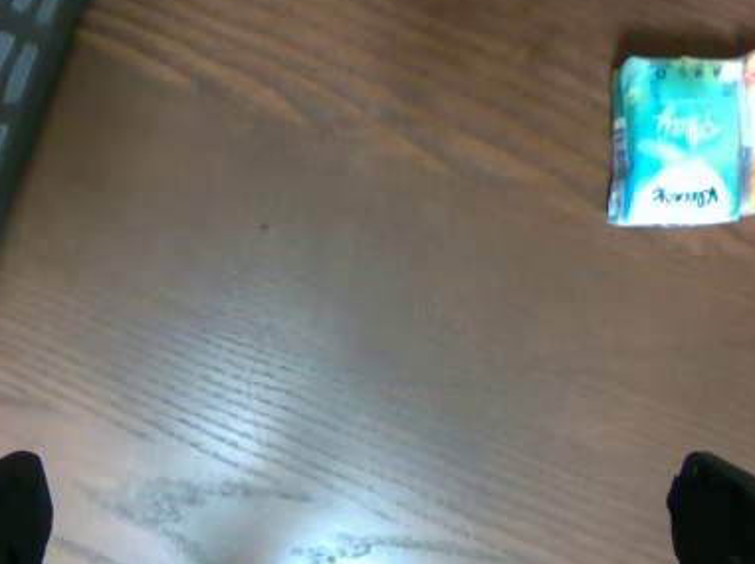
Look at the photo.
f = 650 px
the teal wipes packet @ (680,155) fingertip range: 25.1 cm
